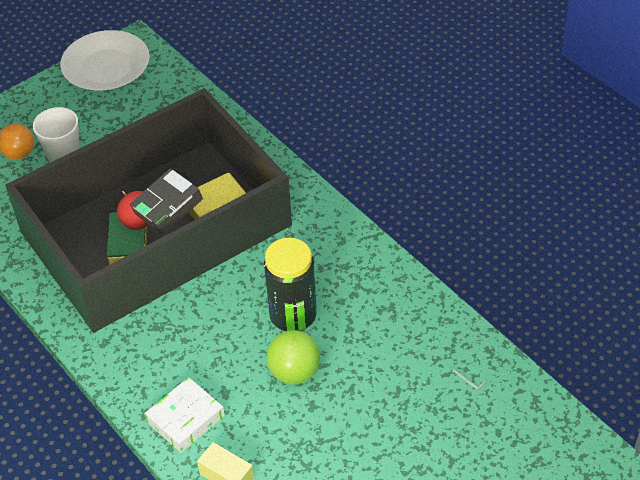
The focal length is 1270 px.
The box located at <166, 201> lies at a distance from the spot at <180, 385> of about 0.30 m.
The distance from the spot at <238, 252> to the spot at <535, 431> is 0.57 m.
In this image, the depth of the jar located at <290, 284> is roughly 1.89 m.
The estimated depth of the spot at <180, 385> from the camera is 1.90 m.
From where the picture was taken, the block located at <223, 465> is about 1.80 m away.
